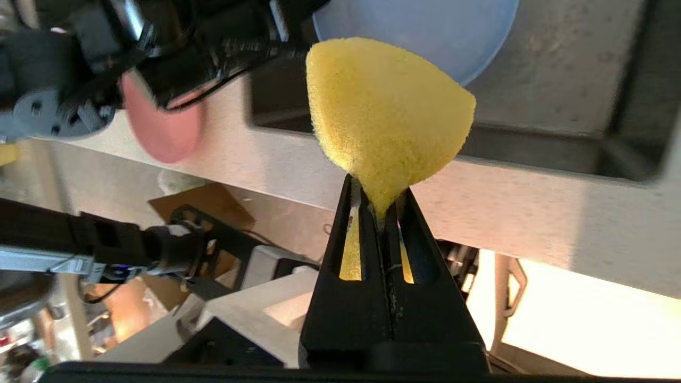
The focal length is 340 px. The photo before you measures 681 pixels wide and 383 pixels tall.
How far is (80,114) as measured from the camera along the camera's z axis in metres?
0.246

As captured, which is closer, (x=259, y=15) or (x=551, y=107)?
(x=259, y=15)

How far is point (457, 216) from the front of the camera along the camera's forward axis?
1.326 feet

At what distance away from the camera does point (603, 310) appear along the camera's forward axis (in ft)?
3.643

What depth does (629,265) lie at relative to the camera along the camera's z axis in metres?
0.329

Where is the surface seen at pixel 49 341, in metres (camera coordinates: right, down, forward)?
(-1.065, 0.545, 1.245)

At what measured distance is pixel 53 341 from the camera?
122.4cm

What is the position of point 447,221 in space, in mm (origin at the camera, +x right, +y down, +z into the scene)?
(126, 34, 411)

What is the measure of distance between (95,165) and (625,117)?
286.6 centimetres

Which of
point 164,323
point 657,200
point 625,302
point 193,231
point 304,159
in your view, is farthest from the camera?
point 164,323

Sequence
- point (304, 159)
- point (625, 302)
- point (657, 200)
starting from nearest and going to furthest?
point (657, 200)
point (304, 159)
point (625, 302)

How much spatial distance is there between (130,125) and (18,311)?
2.762ft

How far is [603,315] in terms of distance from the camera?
111.2 cm

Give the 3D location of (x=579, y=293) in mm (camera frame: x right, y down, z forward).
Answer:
(790, 339, 1136)

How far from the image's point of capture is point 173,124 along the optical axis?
60.2 cm

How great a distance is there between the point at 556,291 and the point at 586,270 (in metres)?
0.982

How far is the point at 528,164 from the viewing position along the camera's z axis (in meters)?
0.370

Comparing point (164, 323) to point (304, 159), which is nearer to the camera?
point (304, 159)

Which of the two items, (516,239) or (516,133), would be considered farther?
(516,133)

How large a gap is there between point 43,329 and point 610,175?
1.707m

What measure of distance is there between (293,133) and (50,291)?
1107mm

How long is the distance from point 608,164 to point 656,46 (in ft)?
0.526

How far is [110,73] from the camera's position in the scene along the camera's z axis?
23.4 cm
